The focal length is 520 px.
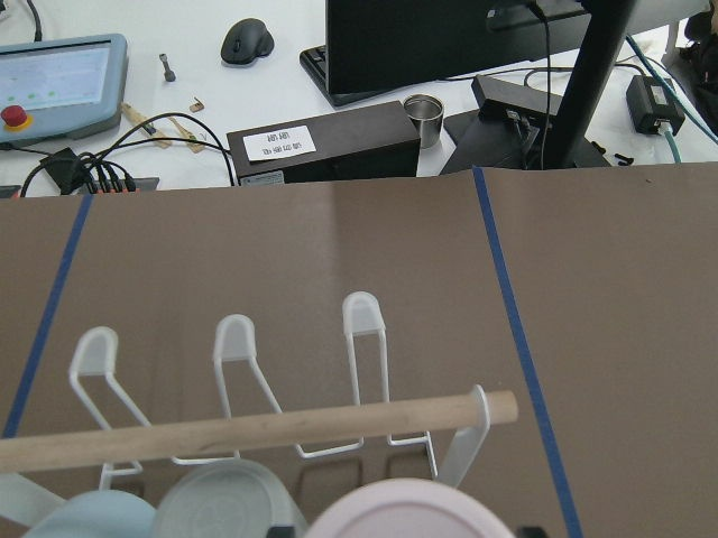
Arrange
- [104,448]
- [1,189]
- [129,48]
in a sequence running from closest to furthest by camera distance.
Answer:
[104,448] < [1,189] < [129,48]

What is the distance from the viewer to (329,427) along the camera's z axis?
8.37 inches

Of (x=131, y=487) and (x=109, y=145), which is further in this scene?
(x=109, y=145)

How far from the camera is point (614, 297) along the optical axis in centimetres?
45.6

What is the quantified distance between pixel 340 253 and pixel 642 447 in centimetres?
28.8

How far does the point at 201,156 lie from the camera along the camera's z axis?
70.7 centimetres

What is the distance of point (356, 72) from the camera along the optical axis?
552 millimetres

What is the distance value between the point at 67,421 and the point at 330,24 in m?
0.414

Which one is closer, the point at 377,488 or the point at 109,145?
the point at 377,488

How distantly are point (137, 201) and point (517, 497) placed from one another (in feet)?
1.423

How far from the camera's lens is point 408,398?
40.2 centimetres

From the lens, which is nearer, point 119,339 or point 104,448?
point 104,448

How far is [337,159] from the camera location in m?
0.615

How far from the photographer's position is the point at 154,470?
0.365 m

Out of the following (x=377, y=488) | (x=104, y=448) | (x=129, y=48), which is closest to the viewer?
(x=377, y=488)

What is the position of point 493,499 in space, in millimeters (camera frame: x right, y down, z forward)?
(92, 161, 360)

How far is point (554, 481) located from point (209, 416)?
256 millimetres

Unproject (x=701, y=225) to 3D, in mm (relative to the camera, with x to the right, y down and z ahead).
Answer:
(333, -41, 505)

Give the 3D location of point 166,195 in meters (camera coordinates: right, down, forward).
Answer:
(-0.196, -0.073, 0.525)

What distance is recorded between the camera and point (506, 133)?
675 mm

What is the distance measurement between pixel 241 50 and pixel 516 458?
0.722 metres

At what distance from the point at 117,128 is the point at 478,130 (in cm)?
50.5

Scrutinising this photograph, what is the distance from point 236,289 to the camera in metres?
0.459
